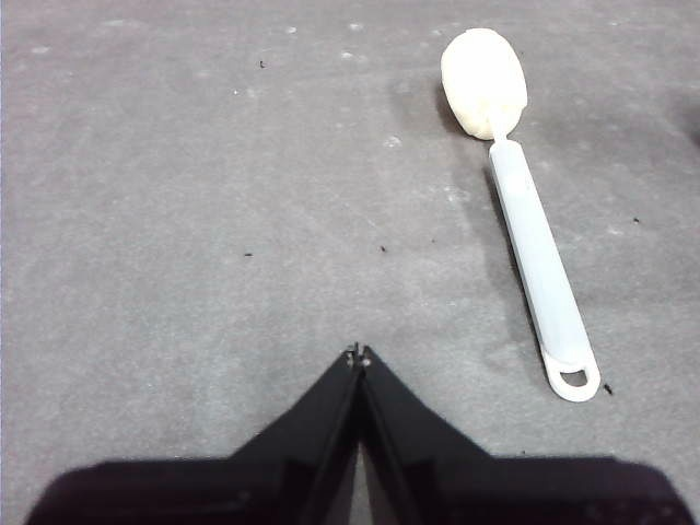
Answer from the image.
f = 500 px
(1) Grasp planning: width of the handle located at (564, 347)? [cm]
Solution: Best guess: 2.0 cm.
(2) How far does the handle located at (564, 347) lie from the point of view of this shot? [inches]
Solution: I'd say 8.3 in.
